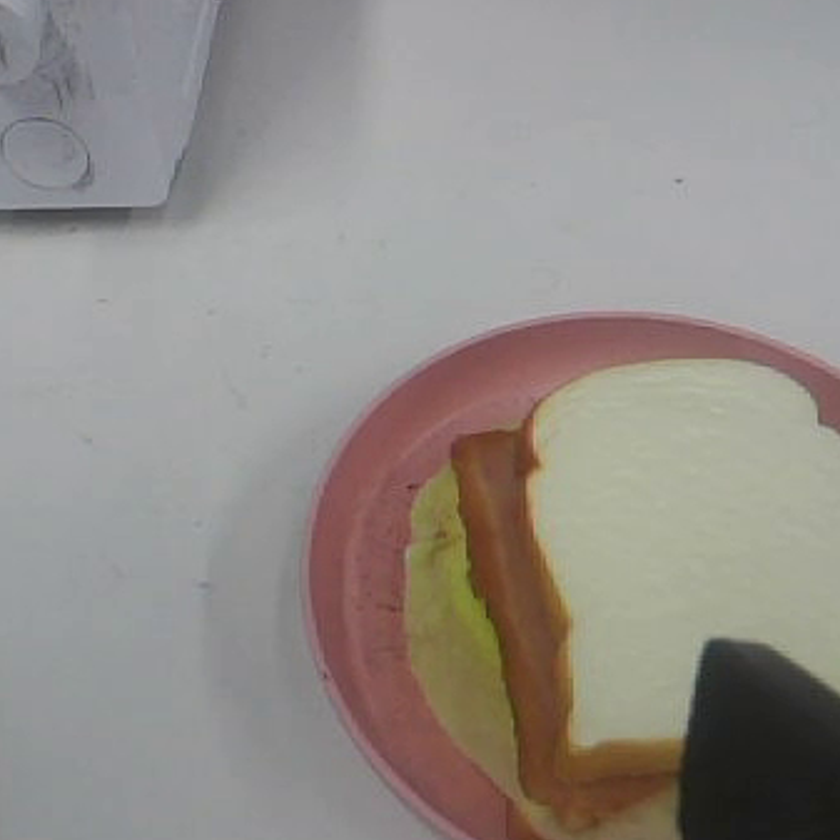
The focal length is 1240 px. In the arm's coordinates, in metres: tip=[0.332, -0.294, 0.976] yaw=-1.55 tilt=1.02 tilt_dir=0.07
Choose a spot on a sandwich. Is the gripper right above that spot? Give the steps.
Sandwich: pixel (706, 584)
Where the gripper would land: below the picture
Gap right in the picture ≈ 0.094 m
Gap up in the picture ≈ 0.121 m
Picture right, in the arm's axes = (cos(yaw), sin(yaw)) = (cos(-1.55), sin(-1.55)) = (0.021, -1.000)
Picture up, in the arm's axes = (-sin(yaw), cos(yaw)) = (1.000, 0.021)
Move = gap right × picture right + gap up × picture up = 0.094 × (0.021, -1.000) + 0.121 × (1.000, 0.021) = (0.123, -0.091) m
New position = tip + move = (0.332, -0.294) + (0.123, -0.091) = (0.455, -0.385) m
Length of the move = √(0.123² + (-0.091)²) = 0.153 m
Lined up (within 0.02 m)? 0.153 ≥ 0.02, so no
